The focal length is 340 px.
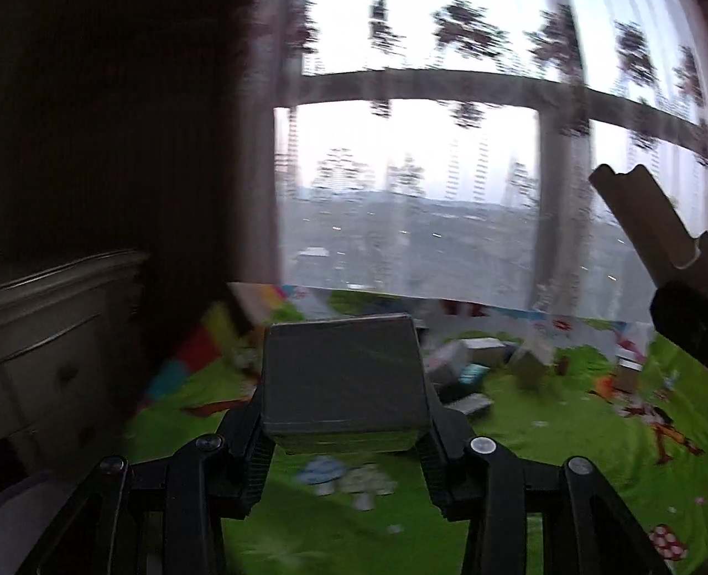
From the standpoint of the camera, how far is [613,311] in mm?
667

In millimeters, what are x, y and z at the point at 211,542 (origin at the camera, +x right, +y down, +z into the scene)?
(-26, 48, 47)

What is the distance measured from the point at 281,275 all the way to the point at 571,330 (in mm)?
656

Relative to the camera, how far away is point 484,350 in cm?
55.8

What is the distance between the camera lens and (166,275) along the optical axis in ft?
1.80

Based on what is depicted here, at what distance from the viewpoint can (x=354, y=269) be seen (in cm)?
79.4

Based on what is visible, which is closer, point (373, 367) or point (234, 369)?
point (373, 367)

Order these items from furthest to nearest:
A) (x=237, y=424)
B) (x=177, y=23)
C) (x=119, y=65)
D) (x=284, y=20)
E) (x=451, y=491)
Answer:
(x=284, y=20), (x=119, y=65), (x=177, y=23), (x=237, y=424), (x=451, y=491)

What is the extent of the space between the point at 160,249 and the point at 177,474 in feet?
1.90

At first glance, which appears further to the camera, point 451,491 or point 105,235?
point 105,235

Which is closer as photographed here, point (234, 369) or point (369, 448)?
point (369, 448)

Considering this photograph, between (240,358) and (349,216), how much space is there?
429 millimetres

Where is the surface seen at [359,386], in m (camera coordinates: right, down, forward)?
(0.002, 0.026, 0.089)

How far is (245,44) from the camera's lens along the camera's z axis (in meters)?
0.47

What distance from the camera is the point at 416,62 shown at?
62.7 centimetres

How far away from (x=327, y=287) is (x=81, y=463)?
0.65 m

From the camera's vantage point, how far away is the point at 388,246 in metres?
0.77

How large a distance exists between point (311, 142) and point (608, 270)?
2.541 ft

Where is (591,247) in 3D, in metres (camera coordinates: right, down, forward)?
(0.550, -0.092, 0.647)

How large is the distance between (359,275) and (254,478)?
0.72 meters

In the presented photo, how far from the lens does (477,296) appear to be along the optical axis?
750 millimetres

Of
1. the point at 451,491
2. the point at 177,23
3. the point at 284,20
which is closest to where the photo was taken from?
the point at 451,491

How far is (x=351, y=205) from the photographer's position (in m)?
0.77
